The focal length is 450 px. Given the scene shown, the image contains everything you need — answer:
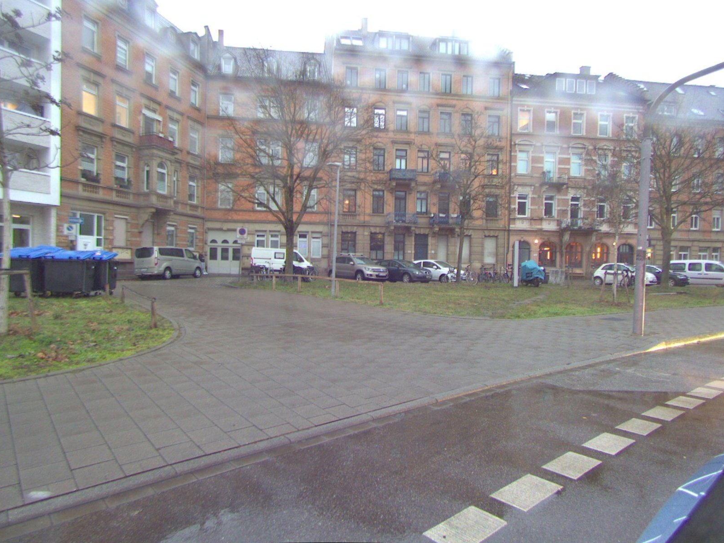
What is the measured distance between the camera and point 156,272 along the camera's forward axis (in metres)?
25.7

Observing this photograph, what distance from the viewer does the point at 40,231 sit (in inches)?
931

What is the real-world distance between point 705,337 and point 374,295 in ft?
31.6

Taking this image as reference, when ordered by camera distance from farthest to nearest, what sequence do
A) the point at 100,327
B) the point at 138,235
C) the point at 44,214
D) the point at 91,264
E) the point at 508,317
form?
the point at 138,235, the point at 44,214, the point at 91,264, the point at 508,317, the point at 100,327

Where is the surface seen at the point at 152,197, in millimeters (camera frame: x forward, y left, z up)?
(28780, 13856, 4661)

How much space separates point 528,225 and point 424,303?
1169 inches

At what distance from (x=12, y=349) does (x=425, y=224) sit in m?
35.0

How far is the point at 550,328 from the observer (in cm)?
1046

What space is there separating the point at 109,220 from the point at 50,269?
50.2 feet

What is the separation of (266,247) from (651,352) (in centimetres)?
2764

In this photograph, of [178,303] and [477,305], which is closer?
[178,303]

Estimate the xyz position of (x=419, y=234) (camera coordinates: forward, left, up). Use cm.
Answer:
(3959, -495, 316)

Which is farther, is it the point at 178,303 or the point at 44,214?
the point at 44,214

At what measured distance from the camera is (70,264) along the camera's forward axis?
13.2 meters

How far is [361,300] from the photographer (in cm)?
1442

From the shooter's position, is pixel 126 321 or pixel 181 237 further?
pixel 181 237

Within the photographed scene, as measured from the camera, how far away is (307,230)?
37.6m

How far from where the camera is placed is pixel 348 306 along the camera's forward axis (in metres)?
12.9

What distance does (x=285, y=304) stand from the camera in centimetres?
1309

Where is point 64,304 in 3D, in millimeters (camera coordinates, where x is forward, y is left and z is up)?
(11167, 7696, -834)

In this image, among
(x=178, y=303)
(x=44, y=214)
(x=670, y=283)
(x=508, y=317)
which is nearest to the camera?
(x=508, y=317)

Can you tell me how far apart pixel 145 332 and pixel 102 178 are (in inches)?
899

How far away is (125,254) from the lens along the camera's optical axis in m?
28.1
